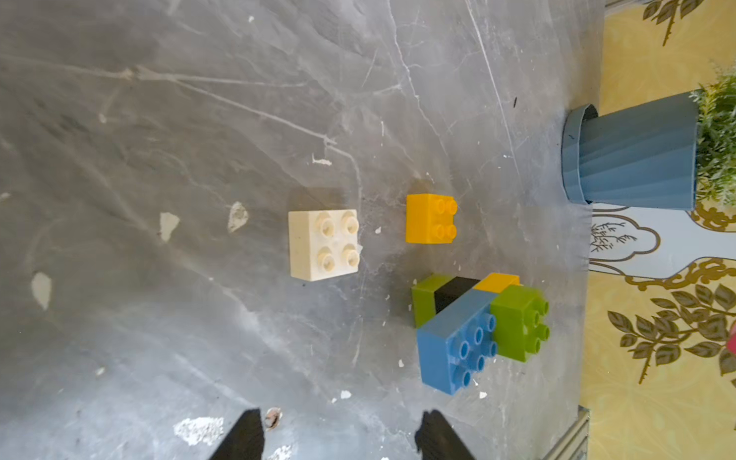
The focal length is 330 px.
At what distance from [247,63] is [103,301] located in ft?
0.363

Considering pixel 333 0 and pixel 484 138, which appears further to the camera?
pixel 484 138

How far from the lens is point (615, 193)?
1.553ft

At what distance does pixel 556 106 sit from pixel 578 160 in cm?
7.3

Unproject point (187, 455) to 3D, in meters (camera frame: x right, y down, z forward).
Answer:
(-0.078, 0.091, 0.132)

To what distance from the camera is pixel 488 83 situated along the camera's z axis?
32.5cm

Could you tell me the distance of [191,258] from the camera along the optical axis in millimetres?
133

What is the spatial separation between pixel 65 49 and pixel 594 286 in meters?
0.800

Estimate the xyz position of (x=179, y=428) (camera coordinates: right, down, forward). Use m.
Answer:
(-0.080, 0.078, 0.130)

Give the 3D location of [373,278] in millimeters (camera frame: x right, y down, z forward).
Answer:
(3, 30, 216)

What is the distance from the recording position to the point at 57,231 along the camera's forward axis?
0.101m

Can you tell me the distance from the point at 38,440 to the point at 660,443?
83.9 centimetres

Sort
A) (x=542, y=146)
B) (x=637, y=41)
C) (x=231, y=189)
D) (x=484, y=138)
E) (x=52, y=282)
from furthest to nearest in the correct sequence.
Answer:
(x=637, y=41) > (x=542, y=146) > (x=484, y=138) > (x=231, y=189) > (x=52, y=282)

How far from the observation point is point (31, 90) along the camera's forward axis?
0.096m

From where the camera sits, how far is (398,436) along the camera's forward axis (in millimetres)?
240

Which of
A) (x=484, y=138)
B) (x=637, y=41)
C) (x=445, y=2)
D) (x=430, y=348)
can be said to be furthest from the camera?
(x=637, y=41)

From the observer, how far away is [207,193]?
0.138 m

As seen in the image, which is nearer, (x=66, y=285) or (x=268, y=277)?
(x=66, y=285)

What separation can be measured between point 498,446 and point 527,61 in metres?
0.399

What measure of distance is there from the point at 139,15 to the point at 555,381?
608mm

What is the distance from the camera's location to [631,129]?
1.467 feet

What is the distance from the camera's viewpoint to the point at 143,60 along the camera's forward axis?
119 millimetres

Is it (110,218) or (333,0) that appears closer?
(110,218)
